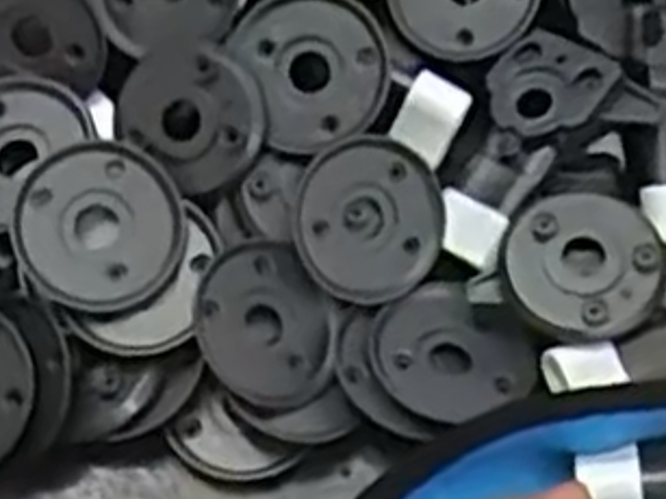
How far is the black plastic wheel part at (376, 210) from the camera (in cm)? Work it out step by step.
Edges: (367, 135), (367, 306)
Real span ≈ 4.5 cm
Span in the image = 306 − 135 = 171 px
Focal length ≈ 1460 px
Depth = focal length × real span / span in the image = 1460 × 4.5 / 171 = 38.4 cm
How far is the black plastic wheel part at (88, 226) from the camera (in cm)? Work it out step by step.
Edges: (11, 226), (186, 226)
Real span ≈ 4.4 cm
Span in the image = 186 − 11 = 175 px
Depth = focal length × real span / span in the image = 1460 × 4.4 / 175 = 36.7 cm
